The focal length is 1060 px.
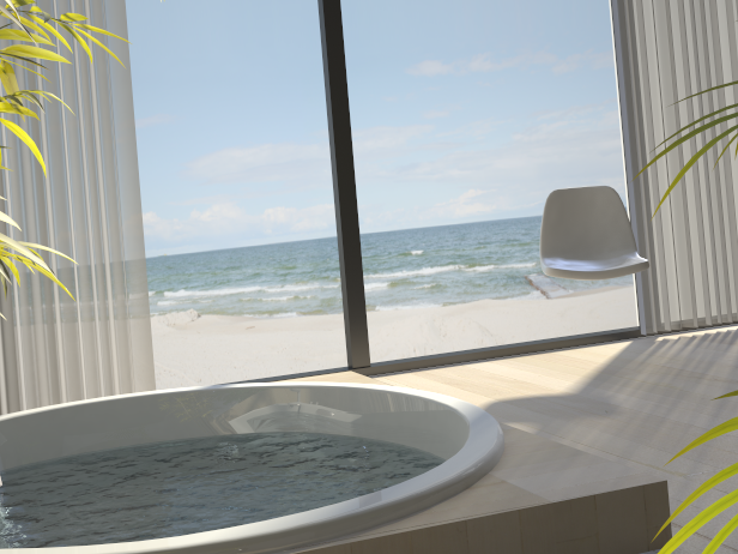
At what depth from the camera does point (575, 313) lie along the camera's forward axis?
15.2 meters

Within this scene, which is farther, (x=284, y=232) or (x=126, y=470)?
(x=284, y=232)

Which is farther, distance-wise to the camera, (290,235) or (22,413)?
(290,235)

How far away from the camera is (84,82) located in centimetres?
367

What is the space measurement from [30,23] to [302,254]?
13319mm

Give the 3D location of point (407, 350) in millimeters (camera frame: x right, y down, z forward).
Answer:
(534, 1014, 14995)

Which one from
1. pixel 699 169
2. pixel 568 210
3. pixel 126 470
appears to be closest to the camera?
pixel 126 470

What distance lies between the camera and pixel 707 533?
7.12ft

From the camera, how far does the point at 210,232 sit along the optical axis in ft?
47.1

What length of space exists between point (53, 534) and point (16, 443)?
0.75 meters

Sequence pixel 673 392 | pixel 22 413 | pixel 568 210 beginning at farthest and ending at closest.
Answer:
pixel 568 210
pixel 673 392
pixel 22 413

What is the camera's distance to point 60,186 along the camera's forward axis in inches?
143

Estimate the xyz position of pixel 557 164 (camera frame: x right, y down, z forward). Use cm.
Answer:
(264, -158, 1501)

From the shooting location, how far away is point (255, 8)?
47.0ft

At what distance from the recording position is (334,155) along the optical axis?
4150 mm

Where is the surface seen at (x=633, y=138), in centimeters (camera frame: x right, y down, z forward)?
(112, -59, 453)

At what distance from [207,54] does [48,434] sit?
38.3 ft

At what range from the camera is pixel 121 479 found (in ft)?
9.25

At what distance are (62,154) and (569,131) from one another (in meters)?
12.1

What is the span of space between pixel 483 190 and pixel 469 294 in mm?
1474

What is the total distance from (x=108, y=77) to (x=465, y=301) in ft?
38.3

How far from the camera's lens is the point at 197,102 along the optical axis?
14.2m

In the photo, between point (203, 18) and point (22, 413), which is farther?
point (203, 18)
